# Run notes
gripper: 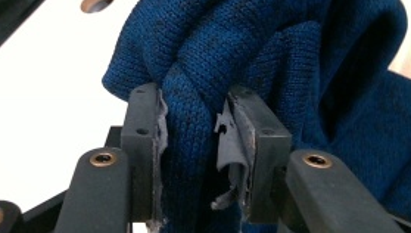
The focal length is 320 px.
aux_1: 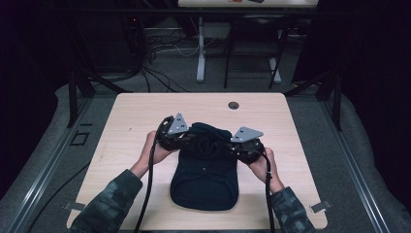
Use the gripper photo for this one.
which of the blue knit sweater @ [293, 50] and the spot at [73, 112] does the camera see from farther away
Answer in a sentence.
I think the spot at [73, 112].
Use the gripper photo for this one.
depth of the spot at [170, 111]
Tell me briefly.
Somewhere near 9.3 centimeters.
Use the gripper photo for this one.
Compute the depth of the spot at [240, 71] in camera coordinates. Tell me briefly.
About 9.8 centimeters.
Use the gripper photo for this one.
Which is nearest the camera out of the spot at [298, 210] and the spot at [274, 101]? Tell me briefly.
The spot at [298, 210].
